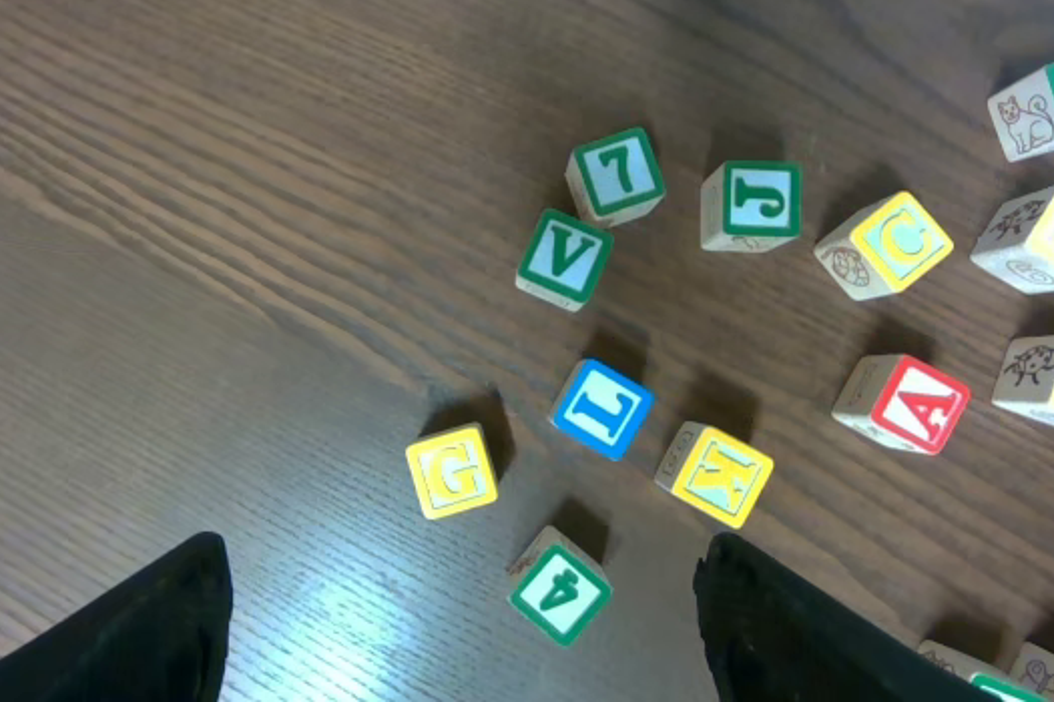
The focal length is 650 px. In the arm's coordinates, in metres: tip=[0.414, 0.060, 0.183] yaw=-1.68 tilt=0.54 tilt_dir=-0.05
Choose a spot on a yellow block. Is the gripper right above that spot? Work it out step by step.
Yellow block: pixel (450, 470)
Where the gripper would land: (469, 463)
Offset right in the image ≈ -0.008 m
Offset up in the image ≈ -0.003 m
Image right, in the arm's axes = (cos(yaw), sin(yaw)) = (cos(-1.68), sin(-1.68)) = (-0.109, -0.994)
Image up, in the arm's axes = (-sin(yaw), cos(yaw)) = (0.994, -0.109)
Move = offset right · image right + offset up · image up = -0.008 · (-0.109, -0.994) + (-0.003) · (0.994, -0.109) = (-0.002, 0.008) m
New position = tip + move = (0.414, 0.060) + (-0.002, 0.008) = (0.412, 0.068) m
Distance to move = √((-0.002)² + 0.008²) = 0.008 m
Lined up (within 0.02 m)? 0.008 < 0.02, so yes
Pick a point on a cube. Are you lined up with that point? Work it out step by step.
Cube: pixel (888, 243)
Where the gripper would land: (469, 463)
Offset right in the image ≈ 0.162 m
Offset up in the image ≈ 0.085 m
Image right, in the arm's axes = (cos(yaw), sin(yaw)) = (cos(-1.68), sin(-1.68)) = (-0.109, -0.994)
Image up, in the arm's axes = (-sin(yaw), cos(yaw)) = (0.994, -0.109)
Move = offset right · image right + offset up · image up = 0.162 · (-0.109, -0.994) + 0.085 · (0.994, -0.109) = (0.067, -0.170) m
New position = tip + move = (0.414, 0.060) + (0.067, -0.170) = (0.481, -0.110) m
Distance to move = √(0.067² + (-0.170)²) = 0.183 m
Lined up (within 0.02 m)? 0.183 ≥ 0.02, so no
